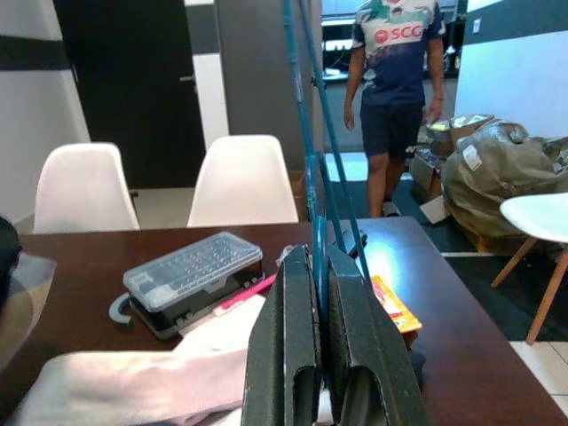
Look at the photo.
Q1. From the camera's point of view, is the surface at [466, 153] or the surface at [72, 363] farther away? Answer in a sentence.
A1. It's the surface at [466, 153].

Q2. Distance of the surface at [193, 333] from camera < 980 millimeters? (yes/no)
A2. Yes

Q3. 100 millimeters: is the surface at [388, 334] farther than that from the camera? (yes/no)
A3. No

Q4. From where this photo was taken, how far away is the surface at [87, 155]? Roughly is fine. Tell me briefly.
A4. Roughly 1073 millimeters.

